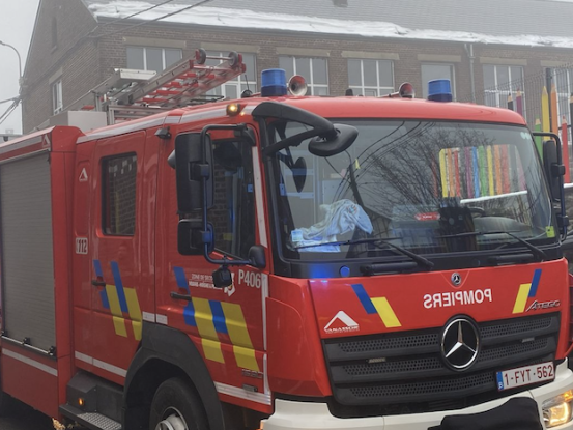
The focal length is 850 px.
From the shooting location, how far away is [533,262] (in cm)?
487

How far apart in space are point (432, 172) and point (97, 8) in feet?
88.2

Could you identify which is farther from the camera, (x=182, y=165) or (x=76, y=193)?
(x=76, y=193)

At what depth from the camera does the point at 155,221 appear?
5402 mm

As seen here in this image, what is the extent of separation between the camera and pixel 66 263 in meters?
6.60

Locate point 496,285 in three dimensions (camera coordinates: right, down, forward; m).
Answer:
(1.14, 0.38, 4.66)

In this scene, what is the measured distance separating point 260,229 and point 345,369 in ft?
2.75

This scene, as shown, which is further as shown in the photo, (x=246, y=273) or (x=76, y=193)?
(x=76, y=193)

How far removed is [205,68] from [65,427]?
3.38 metres

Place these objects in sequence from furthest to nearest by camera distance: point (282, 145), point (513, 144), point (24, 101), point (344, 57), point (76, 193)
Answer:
point (24, 101), point (344, 57), point (76, 193), point (513, 144), point (282, 145)

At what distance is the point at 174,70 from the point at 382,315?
403cm

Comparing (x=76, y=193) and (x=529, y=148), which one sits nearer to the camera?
(x=529, y=148)

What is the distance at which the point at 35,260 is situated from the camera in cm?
695

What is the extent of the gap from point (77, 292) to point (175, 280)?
1.68 m

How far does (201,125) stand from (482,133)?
65.6 inches

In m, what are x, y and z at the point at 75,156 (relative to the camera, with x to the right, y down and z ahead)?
(-1.64, -0.45, 6.60)

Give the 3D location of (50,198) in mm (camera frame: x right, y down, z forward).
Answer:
(-1853, -131, 6636)

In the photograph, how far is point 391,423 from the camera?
13.9 feet

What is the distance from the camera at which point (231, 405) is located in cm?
473

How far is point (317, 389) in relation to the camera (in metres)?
4.17

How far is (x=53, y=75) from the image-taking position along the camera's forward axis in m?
34.4

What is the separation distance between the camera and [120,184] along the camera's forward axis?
589 centimetres

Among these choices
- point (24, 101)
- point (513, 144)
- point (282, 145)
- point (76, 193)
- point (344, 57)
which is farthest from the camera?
point (24, 101)
